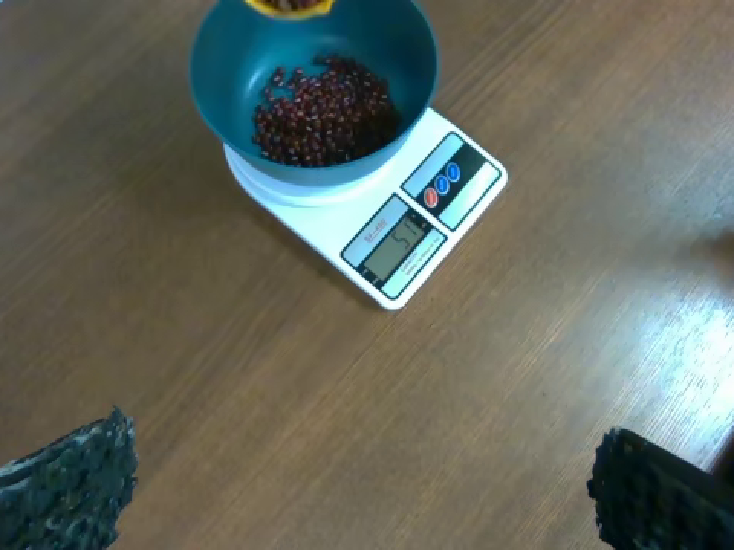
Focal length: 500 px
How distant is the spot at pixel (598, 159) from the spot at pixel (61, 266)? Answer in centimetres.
~46.0 cm
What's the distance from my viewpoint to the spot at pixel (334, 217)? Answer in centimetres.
~39.0 cm
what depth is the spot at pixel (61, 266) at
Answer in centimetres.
~40.5 cm
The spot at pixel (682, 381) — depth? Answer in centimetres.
~37.8 cm
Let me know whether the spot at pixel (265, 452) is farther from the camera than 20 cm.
Yes
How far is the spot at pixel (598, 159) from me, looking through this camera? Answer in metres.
~0.427 m
